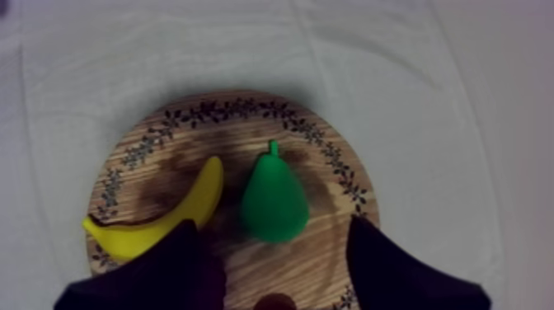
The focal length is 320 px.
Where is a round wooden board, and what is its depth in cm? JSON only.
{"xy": [222, 124], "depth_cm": 30.6}
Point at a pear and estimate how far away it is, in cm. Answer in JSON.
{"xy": [274, 208], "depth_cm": 27.1}
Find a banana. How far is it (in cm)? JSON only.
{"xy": [125, 241], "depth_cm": 24.8}
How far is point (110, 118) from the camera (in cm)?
28.4
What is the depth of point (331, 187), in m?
0.329
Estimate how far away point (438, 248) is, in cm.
36.9
